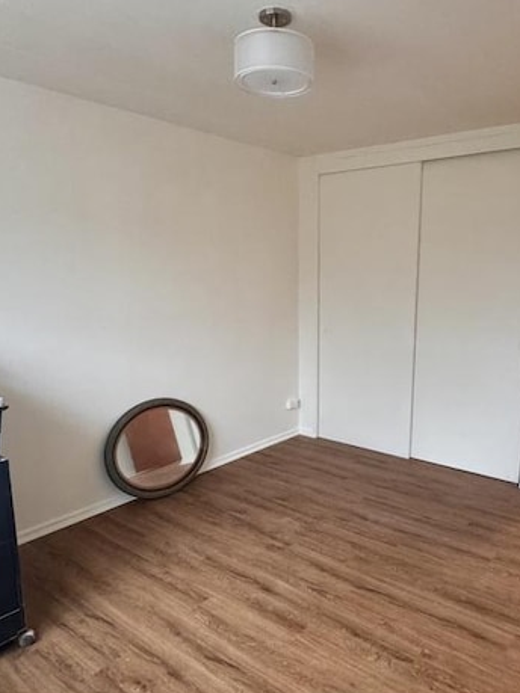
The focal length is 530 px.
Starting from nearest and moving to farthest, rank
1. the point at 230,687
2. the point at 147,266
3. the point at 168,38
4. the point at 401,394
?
the point at 230,687, the point at 168,38, the point at 147,266, the point at 401,394

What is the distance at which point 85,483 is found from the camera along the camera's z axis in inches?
125

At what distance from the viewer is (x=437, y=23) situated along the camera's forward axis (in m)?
1.92

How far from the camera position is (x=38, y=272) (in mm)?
2899

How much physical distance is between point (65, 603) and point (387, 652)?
1.42 metres

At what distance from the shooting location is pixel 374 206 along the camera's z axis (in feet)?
13.0

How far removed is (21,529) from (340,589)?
1.75m

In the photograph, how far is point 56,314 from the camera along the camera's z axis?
118 inches

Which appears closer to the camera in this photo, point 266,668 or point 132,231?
point 266,668

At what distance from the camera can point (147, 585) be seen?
8.09 ft

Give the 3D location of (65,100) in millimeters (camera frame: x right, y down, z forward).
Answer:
(-984, -1261, 2941)

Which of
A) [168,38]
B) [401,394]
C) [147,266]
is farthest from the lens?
[401,394]

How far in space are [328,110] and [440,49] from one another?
943 mm

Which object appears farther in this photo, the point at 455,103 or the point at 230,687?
the point at 455,103

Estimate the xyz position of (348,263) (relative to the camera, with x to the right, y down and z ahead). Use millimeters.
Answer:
(722, -638, 4158)

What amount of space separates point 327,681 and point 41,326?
2212mm

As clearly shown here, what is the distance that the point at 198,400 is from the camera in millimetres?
3784

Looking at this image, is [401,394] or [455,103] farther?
[401,394]

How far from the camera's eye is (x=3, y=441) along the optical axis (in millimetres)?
2816

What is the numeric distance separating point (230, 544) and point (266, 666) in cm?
92

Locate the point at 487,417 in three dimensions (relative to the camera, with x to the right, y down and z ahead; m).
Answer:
(1.61, 0.51, 3.53)

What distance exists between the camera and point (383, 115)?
3088 millimetres

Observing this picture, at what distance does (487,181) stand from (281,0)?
212cm
